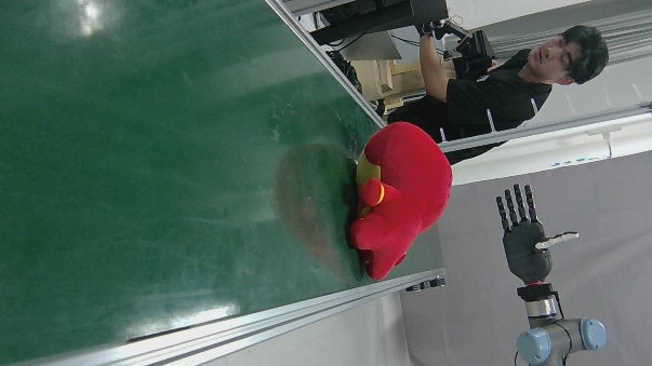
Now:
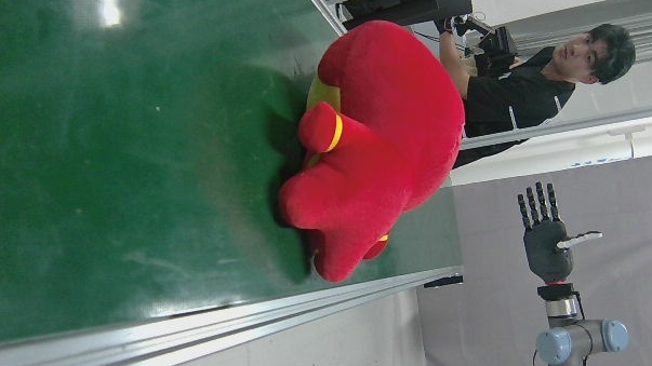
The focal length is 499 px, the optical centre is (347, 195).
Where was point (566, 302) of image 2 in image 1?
[545, 302]
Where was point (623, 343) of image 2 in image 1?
[601, 341]
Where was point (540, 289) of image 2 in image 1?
[519, 290]
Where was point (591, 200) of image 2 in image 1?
[569, 200]
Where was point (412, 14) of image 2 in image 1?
[389, 20]
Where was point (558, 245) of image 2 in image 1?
[536, 246]
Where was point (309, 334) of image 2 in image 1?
[290, 342]
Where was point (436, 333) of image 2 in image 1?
[420, 335]
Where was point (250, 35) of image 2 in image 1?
[212, 54]
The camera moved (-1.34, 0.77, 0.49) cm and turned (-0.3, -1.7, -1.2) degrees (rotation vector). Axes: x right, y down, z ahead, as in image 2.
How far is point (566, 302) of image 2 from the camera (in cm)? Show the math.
Match in image 1: (545, 302)
Lens distortion: small
Without the rotation = (545, 302) rotated by (0.3, 1.7, 1.2) degrees = (560, 305)
Disparity in x = 560 - 566 = -6 px, too small to triangulate
Depth by eye ≈ 124.1 cm
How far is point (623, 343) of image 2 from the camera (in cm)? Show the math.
Match in image 1: (601, 341)
Lens distortion: small
Without the rotation = (601, 341) rotated by (0.3, 1.7, 1.2) degrees = (616, 346)
Disparity in x = 616 - 623 = -7 px, too small to triangulate
Depth by eye ≈ 116.0 cm
